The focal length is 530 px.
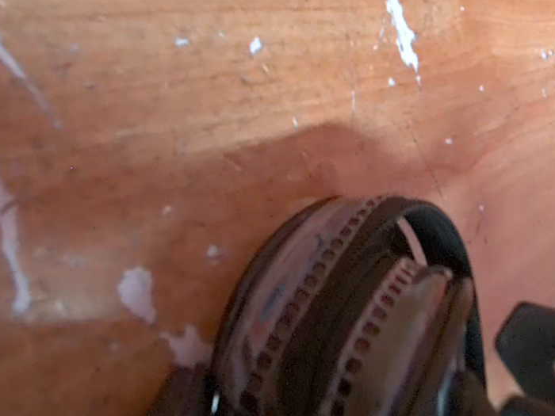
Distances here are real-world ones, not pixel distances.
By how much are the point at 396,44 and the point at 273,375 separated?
85 mm

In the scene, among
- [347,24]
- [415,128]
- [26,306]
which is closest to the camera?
[26,306]

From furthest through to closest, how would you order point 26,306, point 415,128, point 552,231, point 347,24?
point 552,231 > point 415,128 > point 347,24 > point 26,306

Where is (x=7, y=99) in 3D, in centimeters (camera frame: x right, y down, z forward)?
(-3.9, -1.6, 8.2)

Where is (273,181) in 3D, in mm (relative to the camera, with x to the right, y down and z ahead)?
(0, -6, 115)

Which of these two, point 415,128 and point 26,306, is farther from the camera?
point 415,128

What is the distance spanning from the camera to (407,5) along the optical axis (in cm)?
13.7

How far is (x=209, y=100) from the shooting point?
103 mm

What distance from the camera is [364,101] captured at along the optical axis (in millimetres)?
130

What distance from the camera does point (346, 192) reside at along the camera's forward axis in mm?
129

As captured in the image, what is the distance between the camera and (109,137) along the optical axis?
0.092 m

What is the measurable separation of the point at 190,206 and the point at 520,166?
0.430 ft

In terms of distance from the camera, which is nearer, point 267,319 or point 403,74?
point 267,319

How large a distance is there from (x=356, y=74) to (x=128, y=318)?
0.233ft

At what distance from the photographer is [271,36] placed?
0.361 ft

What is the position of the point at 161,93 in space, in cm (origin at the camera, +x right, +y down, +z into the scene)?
(-2.0, -2.0, 9.6)

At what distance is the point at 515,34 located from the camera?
177mm

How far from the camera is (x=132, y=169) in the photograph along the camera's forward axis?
0.311ft

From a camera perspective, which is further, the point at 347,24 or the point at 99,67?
the point at 347,24

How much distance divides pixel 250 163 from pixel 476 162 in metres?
0.088

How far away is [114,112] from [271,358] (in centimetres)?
4.7

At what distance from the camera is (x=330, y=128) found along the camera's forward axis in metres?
0.124
